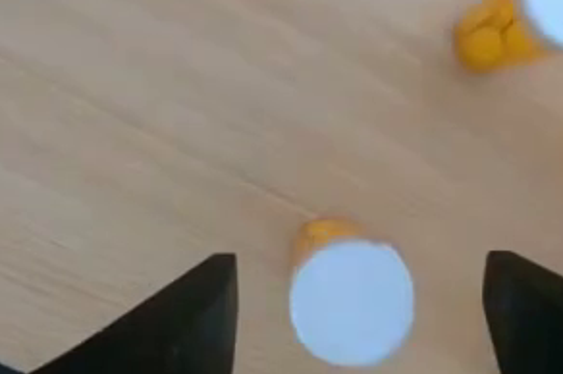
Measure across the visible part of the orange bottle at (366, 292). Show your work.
Actual size ≈ 2.6 cm
Edges: (290, 292), (413, 292)
Apparent size = 413 − 290 = 123 px
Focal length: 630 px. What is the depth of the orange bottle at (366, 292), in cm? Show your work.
Distance = focal length × actual size / apparent size = 630 × 2.6 / 123 = 13.3 cm
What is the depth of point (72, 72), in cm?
18.7
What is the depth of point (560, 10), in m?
0.129
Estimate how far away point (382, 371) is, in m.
0.192
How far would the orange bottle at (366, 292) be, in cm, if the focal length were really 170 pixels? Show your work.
Distance = focal length × actual size / apparent size = 170 × 2.6 / 123 = 3.6 cm
